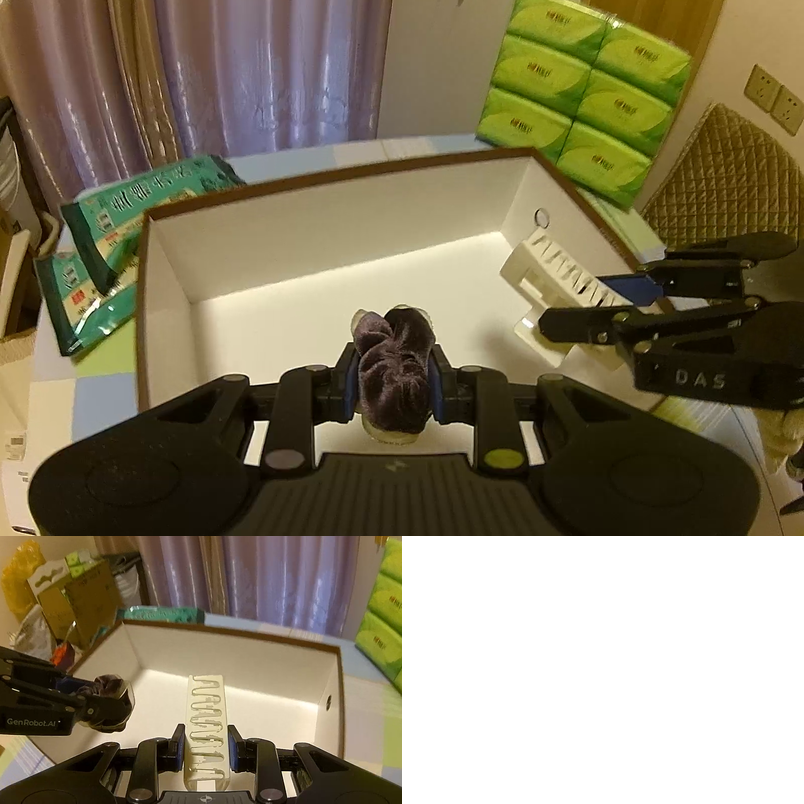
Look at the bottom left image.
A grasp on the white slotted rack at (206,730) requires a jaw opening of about 2.4 cm.
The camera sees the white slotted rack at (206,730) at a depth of 12.9 cm.
